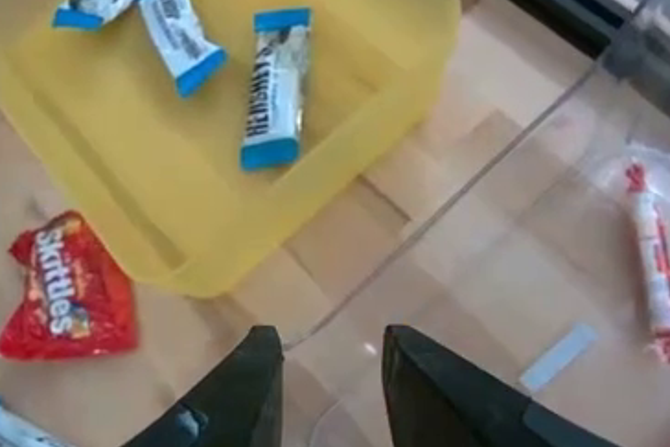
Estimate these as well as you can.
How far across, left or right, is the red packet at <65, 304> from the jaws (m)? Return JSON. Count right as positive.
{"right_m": -0.126}

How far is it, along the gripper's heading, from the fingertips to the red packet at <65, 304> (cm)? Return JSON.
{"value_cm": 18.2}

